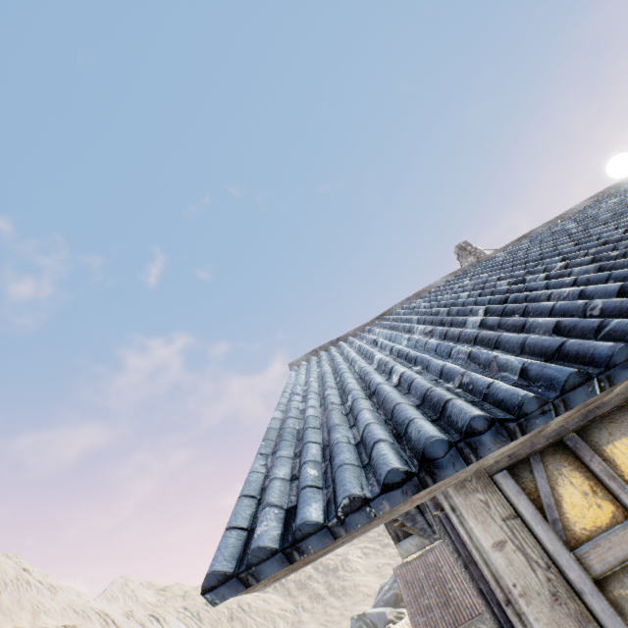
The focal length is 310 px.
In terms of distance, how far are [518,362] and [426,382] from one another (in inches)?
19.0

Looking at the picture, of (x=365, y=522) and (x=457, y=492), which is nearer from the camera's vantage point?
(x=365, y=522)

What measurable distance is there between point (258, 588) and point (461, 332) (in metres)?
1.94

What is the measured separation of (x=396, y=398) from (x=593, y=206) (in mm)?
5747

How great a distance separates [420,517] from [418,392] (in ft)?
5.26

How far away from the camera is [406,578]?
1853cm

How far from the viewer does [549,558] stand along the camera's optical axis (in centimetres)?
135

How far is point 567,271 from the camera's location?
7.72 ft

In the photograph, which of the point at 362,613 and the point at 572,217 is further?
the point at 362,613

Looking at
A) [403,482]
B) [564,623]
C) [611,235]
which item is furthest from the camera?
[611,235]

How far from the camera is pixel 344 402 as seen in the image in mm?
2340

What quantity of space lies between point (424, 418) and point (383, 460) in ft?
1.14

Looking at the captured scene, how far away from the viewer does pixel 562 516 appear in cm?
141

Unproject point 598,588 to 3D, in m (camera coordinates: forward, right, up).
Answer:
(1.26, 1.14, -1.10)

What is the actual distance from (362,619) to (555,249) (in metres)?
39.8

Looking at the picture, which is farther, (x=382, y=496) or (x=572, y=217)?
(x=572, y=217)

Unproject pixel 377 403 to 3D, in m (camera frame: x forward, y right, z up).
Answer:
(1.99, 0.40, -0.57)

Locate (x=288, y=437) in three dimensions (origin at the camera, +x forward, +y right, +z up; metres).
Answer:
(2.15, -0.17, -0.84)

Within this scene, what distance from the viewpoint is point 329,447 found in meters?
1.72

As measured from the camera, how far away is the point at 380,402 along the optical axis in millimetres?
1944

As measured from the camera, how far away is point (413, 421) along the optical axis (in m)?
1.39

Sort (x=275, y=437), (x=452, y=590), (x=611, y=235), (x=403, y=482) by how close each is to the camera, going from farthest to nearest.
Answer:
(x=452, y=590) > (x=611, y=235) > (x=275, y=437) > (x=403, y=482)

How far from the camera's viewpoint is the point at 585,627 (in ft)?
3.98
